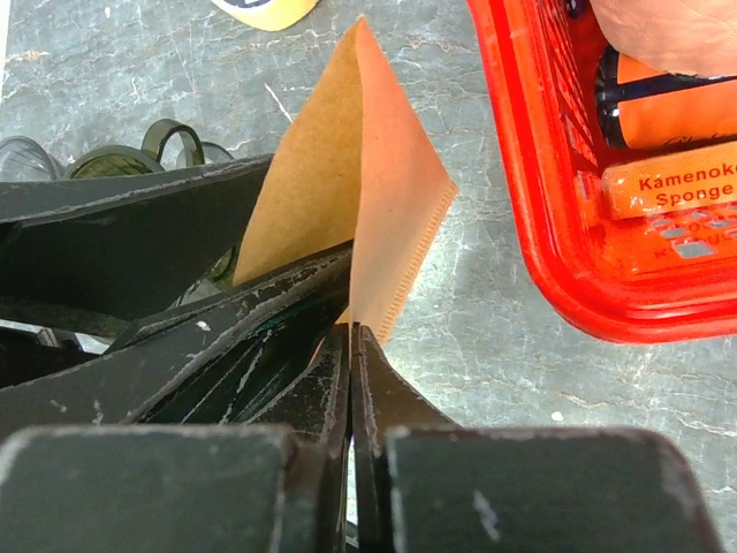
Question: What depth would a depth sensor at the camera report for the brown paper coffee filter @ (378, 197) in meters?
Answer: 0.123

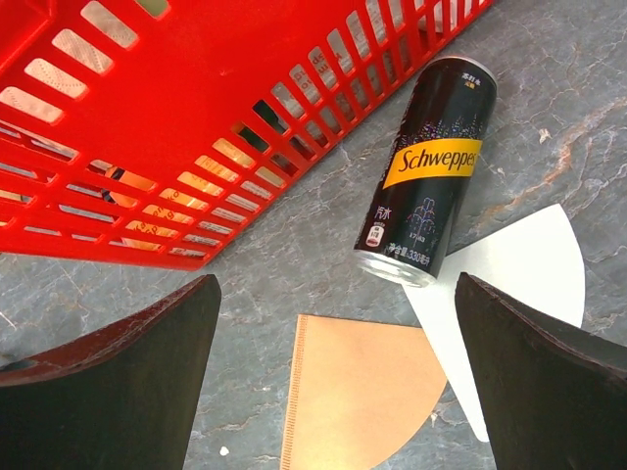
Question: What depth would a depth sensor at the camera report for the brown filter @ (360, 392) in meters?
Answer: 0.287

